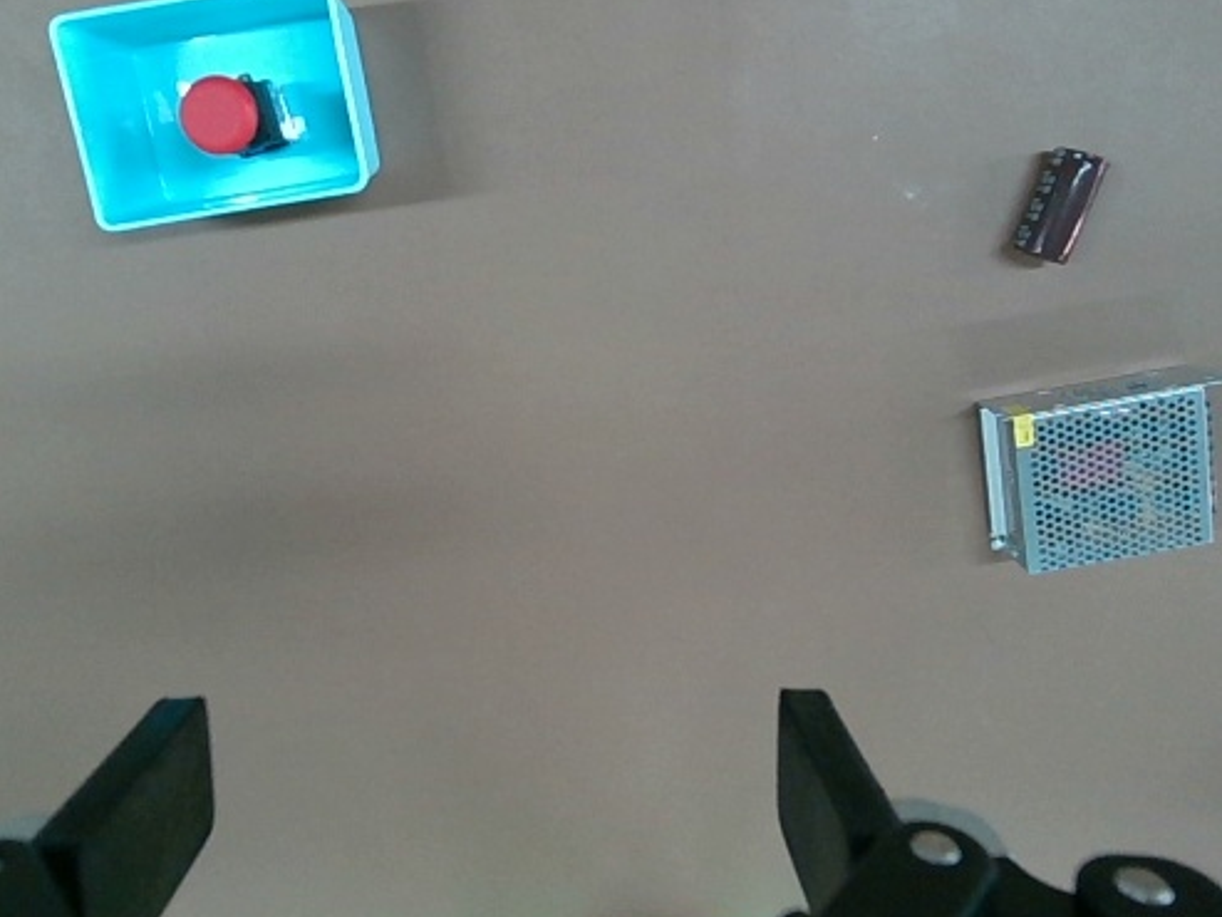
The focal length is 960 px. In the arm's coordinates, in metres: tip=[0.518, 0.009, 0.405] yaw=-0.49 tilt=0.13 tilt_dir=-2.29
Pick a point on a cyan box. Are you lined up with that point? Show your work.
Cyan box: at (358, 117)
Where the gripper would land: (563, 308)
Gap right in the image ≈ -0.100 m
Gap up in the image ≈ 0.111 m
Image right, in the arm's axes = (cos(yaw), sin(yaw)) = (cos(-0.49), sin(-0.49)) = (0.882, -0.471)
Image up, in the arm's axes = (-sin(yaw), cos(yaw)) = (0.471, 0.882)
Move = gap right · image right + gap up · image up = -0.100 · (0.882, -0.471) + 0.111 · (0.471, 0.882) = (-0.036, 0.145) m
New position = tip + move = (0.518, 0.009) + (-0.036, 0.145) = (0.482, 0.154) m
Distance to move = √((-0.036)² + 0.145²) = 0.149 m
Lined up (within 0.02 m)? 0.149 ≥ 0.02, so no
